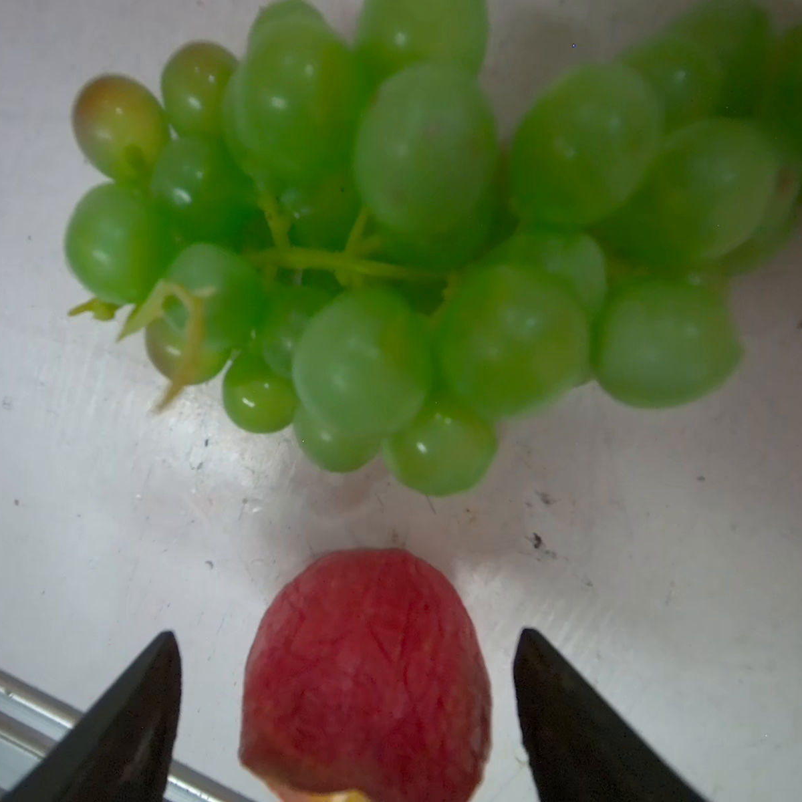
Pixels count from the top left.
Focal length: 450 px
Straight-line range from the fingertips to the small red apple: 0.014 m.
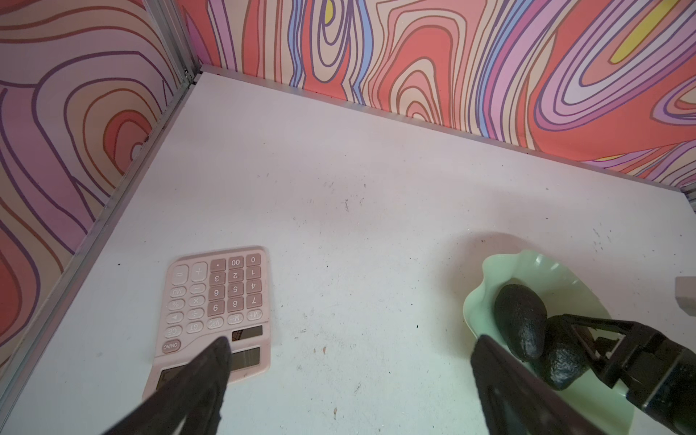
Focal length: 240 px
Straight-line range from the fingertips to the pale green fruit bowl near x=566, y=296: 0.422 m.
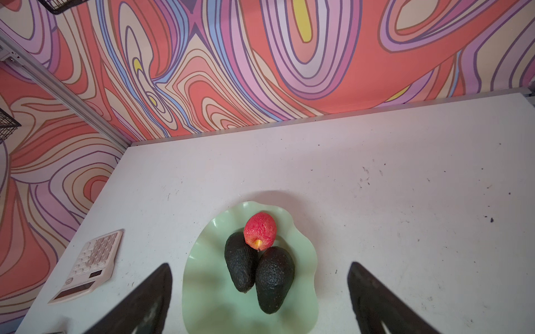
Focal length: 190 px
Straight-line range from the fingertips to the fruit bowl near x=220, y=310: 0.298 m.
